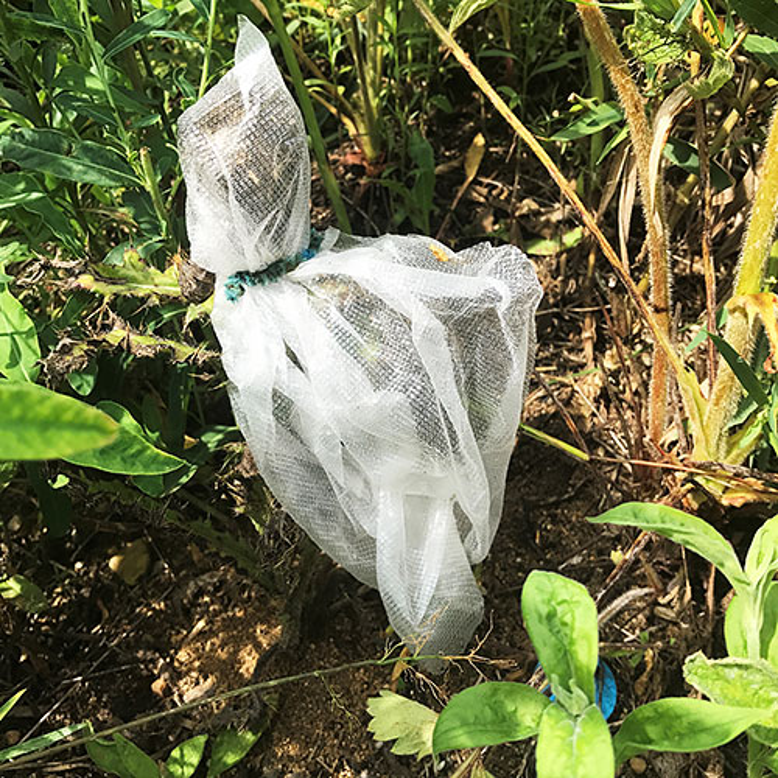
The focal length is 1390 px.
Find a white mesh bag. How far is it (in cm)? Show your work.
Location: (357, 360)
Endpoints: (240, 28), (478, 621)
Size in the image = √((478 - 240)² + (621 - 28)²) = 639 px
Real size ≈ 25.9 cm
Distance from the camera = focal length · real size / size in the image = 1390 · 25.9 / 639 = 56.3 cm
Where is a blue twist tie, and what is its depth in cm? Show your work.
Location: (271, 269)
Endpoints: (224, 294), (322, 238)
Size in the image = √((322 - 224)² + (294 - 238)²) = 113 px
Real size ≈ 4.6 cm
Distance from the camera = focal length · real size / size in the image = 1390 · 4.6 / 113 = 56.6 cm
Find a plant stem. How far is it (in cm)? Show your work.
Location: (364, 95)
Endpoints: (352, 16), (374, 161)
Size in the image = √((374 - 352)² + (161 - 16)²) = 147 px
Real size ≈ 8.1 cm
Distance from the camera = focal length · real size / size in the image = 1390 · 8.1 / 147 = 76.6 cm
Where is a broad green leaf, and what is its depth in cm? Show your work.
Location: (680, 534)
Endpoints: (613, 508), (747, 579)
Size in the image = √((747 - 613)² + (579 - 508)²) = 152 px
Real size ≈ 5.6 cm
Distance from the camera = focal length · real size / size in the image = 1390 · 5.6 / 152 = 51.2 cm
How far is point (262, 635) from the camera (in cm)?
66.8
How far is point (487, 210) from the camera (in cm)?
77.5
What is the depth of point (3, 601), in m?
0.660
